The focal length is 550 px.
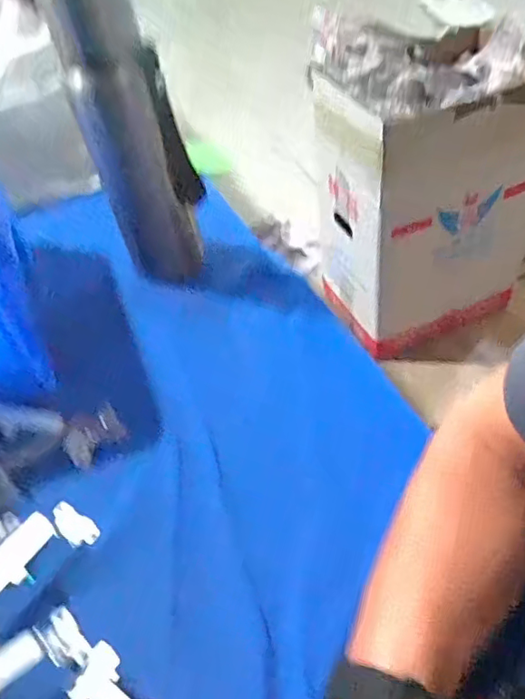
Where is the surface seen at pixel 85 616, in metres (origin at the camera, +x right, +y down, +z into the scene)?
(-0.114, 0.174, 0.346)

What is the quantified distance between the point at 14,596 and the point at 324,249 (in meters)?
1.481

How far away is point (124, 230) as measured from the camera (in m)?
0.553

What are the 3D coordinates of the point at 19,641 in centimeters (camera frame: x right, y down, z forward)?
(-14.1, 17.1, 31.2)

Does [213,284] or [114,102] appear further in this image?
[213,284]

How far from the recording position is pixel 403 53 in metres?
1.122

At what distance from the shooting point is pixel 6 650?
1.012 ft

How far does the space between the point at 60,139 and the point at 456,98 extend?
82.7cm

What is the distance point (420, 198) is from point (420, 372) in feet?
1.495

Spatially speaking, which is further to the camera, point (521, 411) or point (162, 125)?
point (162, 125)

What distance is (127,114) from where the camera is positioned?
484 millimetres

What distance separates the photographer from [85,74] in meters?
0.464

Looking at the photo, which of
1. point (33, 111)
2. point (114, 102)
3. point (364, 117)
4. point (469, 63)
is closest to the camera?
point (114, 102)

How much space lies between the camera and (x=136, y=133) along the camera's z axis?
0.494 m

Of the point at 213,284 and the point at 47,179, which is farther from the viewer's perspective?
the point at 47,179

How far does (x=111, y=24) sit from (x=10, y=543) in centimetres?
36.9

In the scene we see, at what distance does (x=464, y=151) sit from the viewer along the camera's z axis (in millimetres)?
1145

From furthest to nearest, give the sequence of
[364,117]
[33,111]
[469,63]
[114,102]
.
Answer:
[469,63] → [364,117] → [33,111] → [114,102]

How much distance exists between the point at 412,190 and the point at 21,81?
93.8 centimetres

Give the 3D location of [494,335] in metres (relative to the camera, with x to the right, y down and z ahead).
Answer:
(0.567, -0.028, 1.302)

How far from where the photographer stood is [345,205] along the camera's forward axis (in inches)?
44.47

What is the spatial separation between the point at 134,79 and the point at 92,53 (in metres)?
0.032

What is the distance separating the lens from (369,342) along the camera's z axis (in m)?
1.285
